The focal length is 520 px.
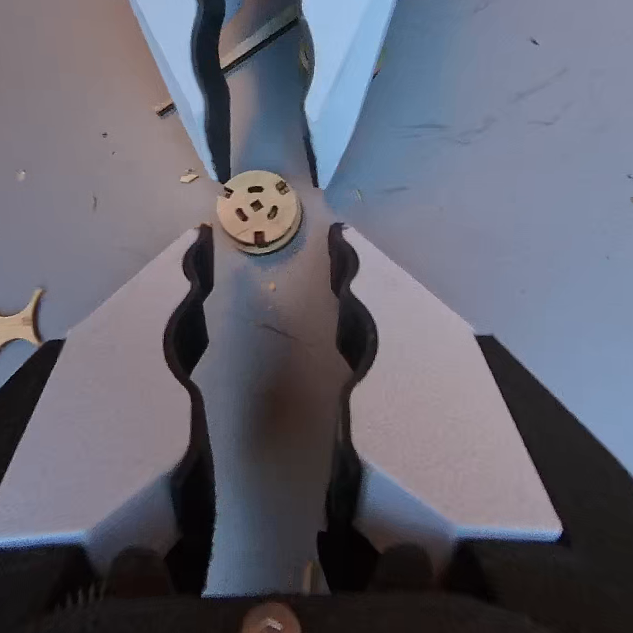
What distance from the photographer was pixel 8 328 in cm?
17.2

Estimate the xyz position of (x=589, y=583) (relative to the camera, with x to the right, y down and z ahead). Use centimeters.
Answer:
(3.0, 2.9, 6.3)

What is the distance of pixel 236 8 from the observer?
164 mm

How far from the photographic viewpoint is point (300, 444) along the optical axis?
0.495 ft

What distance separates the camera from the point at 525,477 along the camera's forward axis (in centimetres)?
7.4

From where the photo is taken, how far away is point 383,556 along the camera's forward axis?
63mm

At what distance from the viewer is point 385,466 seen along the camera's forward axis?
0.241 ft

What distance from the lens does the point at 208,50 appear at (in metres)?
0.135

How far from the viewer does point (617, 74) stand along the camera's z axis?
0.150 meters

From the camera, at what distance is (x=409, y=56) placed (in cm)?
16.3

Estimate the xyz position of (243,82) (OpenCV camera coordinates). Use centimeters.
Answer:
(-2.6, -8.2, 17.3)
